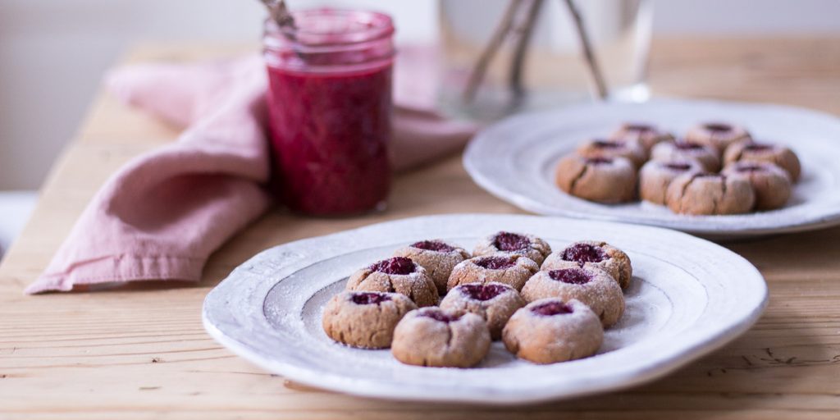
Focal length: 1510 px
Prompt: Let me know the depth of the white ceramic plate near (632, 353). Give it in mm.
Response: around 617 mm

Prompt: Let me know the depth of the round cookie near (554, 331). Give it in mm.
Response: around 623 mm

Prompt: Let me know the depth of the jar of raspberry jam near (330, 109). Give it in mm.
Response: around 813 mm

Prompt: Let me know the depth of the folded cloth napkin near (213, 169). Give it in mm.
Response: around 834 mm

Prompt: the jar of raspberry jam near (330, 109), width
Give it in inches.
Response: around 2.6 in

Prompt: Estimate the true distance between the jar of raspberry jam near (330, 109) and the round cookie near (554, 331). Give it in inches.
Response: around 9.4 in

